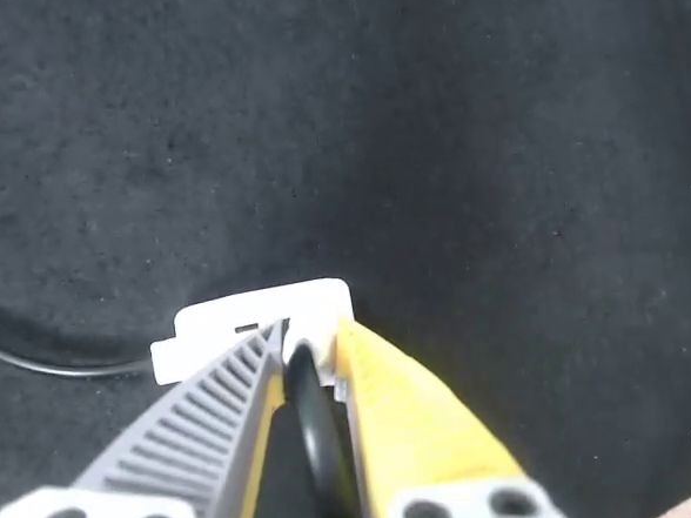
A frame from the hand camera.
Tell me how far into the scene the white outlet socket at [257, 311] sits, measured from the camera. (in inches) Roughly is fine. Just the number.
5
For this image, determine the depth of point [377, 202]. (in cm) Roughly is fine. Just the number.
18
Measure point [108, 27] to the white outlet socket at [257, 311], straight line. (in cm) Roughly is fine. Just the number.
10
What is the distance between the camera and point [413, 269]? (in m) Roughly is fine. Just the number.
0.18
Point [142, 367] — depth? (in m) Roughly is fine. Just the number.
0.16
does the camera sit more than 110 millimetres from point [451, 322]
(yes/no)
Yes
